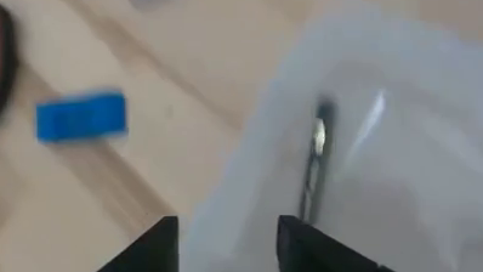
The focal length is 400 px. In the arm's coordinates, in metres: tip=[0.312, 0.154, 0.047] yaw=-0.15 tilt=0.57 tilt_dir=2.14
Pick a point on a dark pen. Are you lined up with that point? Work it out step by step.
Dark pen: at (314, 168)
Spot straight below the gripper: (267, 216)
Error right in the picture ≈ 0.018 m
Error up in the picture ≈ 0.020 m
Picture right, in the arm's axes = (cos(yaw), sin(yaw)) = (cos(-0.15), sin(-0.15)) = (0.989, -0.149)
Picture up, in the arm's axes = (-sin(yaw), cos(yaw)) = (0.149, 0.989)
Move = error right * picture right + error up * picture up = 0.018 * (0.989, -0.149) + 0.020 * (0.149, 0.989) = (0.021, 0.017) m
Goal = tip + move = (0.312, 0.154) + (0.021, 0.017) = (0.333, 0.171) m
Distance to move = sqrt(0.021^2 + 0.017^2) = 0.027 m
Lined up (within 0.02 m)? 0.027 >= 0.02, so no
